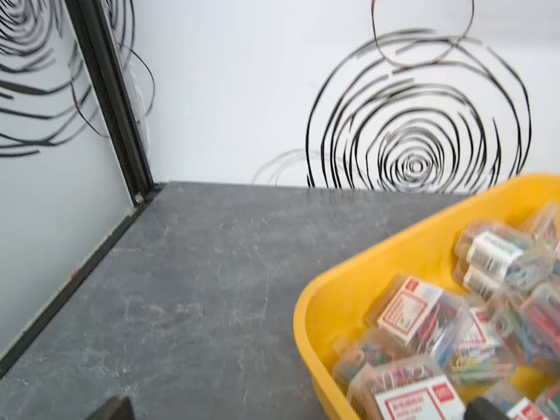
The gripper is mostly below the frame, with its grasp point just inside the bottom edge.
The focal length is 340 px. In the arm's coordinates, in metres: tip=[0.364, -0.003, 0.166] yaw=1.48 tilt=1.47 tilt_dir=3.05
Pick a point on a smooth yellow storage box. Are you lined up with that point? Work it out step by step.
Smooth yellow storage box: pixel (321, 323)
Where the gripper would land if lowered straight down: below the picture
Error right in the picture ≈ 0.015 m
Error up in the picture ≈ 0.128 m
Picture right, in the arm's axes = (cos(yaw), sin(yaw)) = (cos(1.48), sin(1.48)) = (0.091, 0.996)
Picture up, in the arm's axes = (-sin(yaw), cos(yaw)) = (-0.996, 0.091)
Move = error right × picture right + error up × picture up = 0.015 × (0.091, 0.996) + 0.128 × (-0.996, 0.091) = (-0.126, 0.027) m
Goal = tip + move = (0.364, -0.003) + (-0.126, 0.027) = (0.238, 0.024) m
Distance to move = √((-0.126)² + 0.027²) = 0.129 m
Lined up (within 0.02 m)? 0.129 ≥ 0.02, so no
